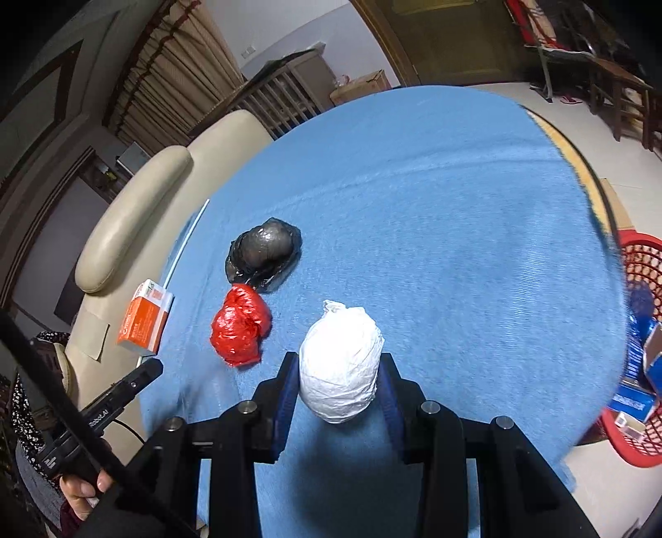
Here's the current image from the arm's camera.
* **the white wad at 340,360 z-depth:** 4 inches
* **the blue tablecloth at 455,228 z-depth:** 8 inches
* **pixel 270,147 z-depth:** 25 inches
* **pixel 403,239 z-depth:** 9 inches
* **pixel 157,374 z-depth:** 7 inches
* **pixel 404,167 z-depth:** 11 inches
